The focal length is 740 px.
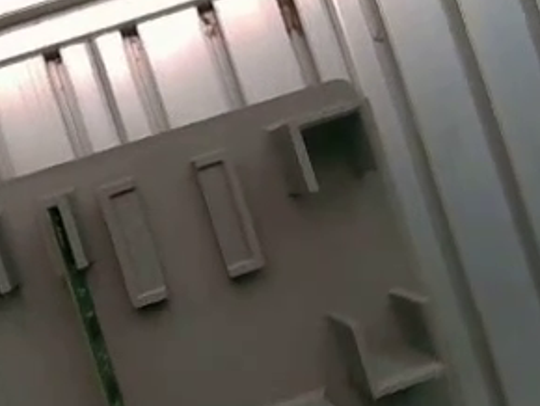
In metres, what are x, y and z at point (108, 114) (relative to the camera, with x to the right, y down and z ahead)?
(-0.080, -0.044, 0.356)

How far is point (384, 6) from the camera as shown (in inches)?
14.91

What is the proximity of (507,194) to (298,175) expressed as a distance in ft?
0.395

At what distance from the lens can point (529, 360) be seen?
392 mm

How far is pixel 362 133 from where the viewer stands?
1.108 ft

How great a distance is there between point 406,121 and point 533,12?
0.088 metres

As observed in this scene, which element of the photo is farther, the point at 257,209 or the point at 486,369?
the point at 486,369

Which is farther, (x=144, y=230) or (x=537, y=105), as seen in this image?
(x=537, y=105)

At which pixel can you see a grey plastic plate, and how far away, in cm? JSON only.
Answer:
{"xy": [224, 349], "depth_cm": 35.8}

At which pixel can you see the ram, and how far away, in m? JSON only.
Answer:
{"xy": [95, 349], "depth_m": 0.329}

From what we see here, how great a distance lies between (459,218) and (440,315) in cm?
4.9

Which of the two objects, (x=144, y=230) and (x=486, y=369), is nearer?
(x=144, y=230)

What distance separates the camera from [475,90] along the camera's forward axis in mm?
389

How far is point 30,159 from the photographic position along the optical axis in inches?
13.70

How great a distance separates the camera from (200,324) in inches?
13.99

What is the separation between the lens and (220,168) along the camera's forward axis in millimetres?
349

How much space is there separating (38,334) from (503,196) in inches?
9.46

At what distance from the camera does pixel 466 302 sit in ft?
1.269

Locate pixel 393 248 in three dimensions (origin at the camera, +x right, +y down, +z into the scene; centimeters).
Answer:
(5.9, 2.2, 37.2)
